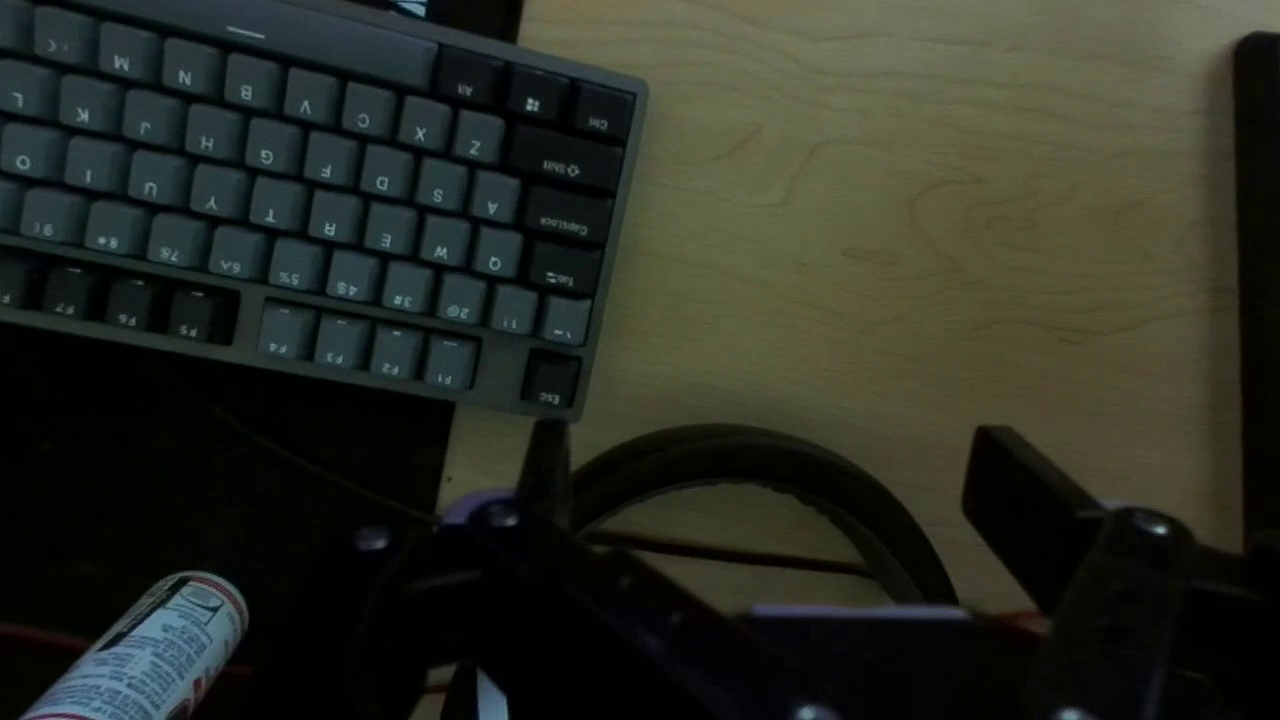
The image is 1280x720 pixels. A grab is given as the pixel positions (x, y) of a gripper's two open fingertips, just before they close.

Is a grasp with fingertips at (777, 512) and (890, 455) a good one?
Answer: Yes

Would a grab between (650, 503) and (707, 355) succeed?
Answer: No

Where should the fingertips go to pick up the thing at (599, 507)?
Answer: [[762, 499], [803, 404]]

